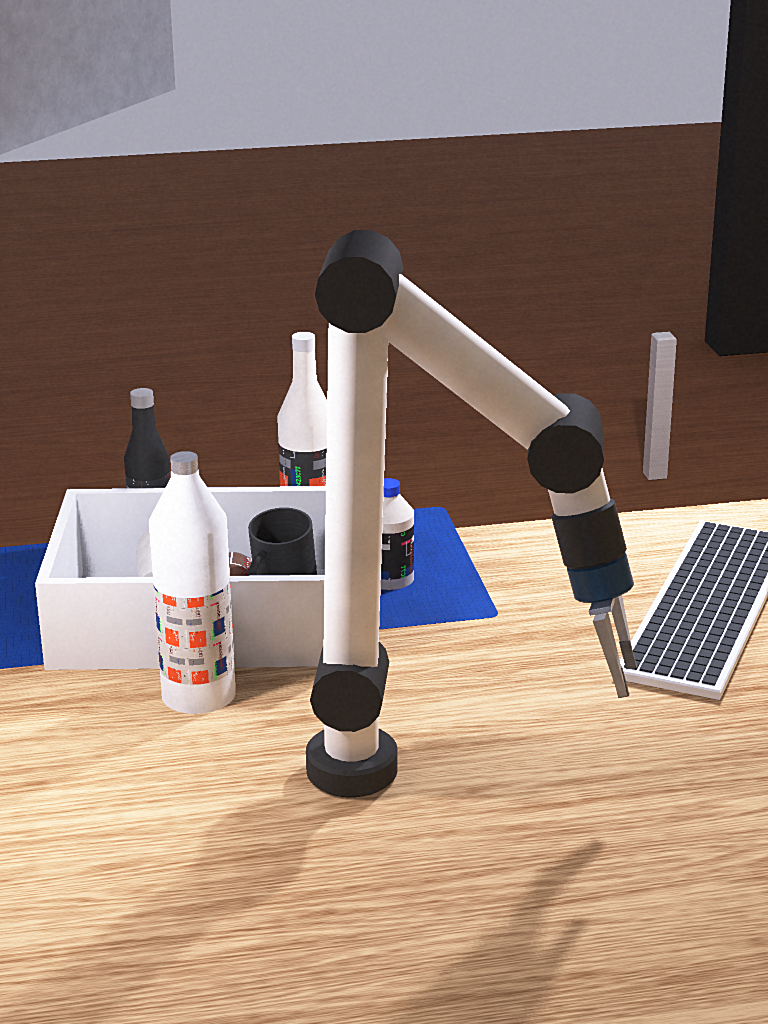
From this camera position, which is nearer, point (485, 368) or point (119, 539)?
point (485, 368)

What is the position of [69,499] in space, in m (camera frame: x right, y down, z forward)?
(-0.411, -0.016, 2.348)

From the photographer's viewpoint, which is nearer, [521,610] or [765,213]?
[521,610]

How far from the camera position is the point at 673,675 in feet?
7.03

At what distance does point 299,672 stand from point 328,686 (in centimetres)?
29.1

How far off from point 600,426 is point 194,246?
3920mm

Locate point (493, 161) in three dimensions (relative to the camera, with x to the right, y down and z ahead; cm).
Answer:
(39.4, -126.3, 647.3)

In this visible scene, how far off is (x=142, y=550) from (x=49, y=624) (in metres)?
0.20

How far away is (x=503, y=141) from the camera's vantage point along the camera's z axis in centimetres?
671.9

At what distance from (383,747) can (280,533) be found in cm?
41.6

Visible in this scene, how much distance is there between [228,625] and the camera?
6.846ft

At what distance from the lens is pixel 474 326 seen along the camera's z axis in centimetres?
496.5

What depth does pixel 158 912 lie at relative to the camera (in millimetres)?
1783

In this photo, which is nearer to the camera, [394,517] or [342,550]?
[342,550]

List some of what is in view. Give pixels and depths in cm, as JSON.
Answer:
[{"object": "bottle", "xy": [192, 593], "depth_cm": 203.5}]

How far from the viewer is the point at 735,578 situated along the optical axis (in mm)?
2363

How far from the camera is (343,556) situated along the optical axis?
1.84m

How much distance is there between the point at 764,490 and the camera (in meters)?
4.02
